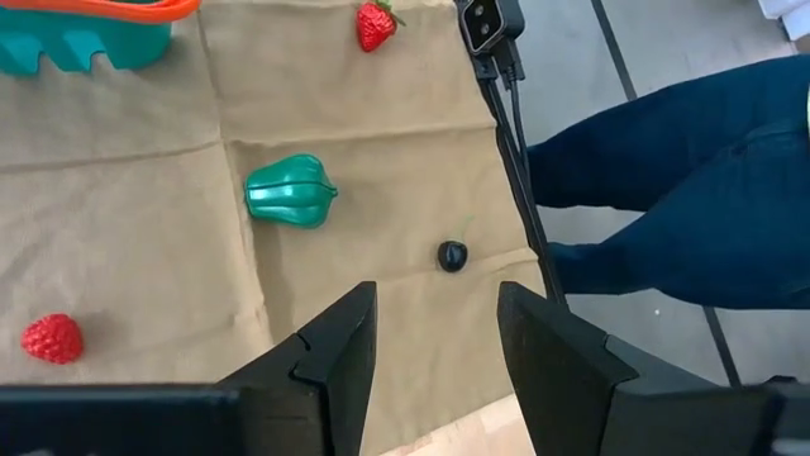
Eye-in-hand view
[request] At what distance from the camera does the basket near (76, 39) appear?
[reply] 22.1 centimeters
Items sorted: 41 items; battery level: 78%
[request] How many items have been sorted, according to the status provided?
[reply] 41 items
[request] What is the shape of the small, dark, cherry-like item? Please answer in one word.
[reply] Round
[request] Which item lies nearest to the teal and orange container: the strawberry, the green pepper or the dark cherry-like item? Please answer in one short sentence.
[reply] The green pepper lies nearest to the teal and orange container.
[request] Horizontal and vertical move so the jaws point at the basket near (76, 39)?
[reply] 19.1 centimeters left / 7.8 centimeters up
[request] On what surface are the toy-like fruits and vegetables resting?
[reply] A creased tan cloth
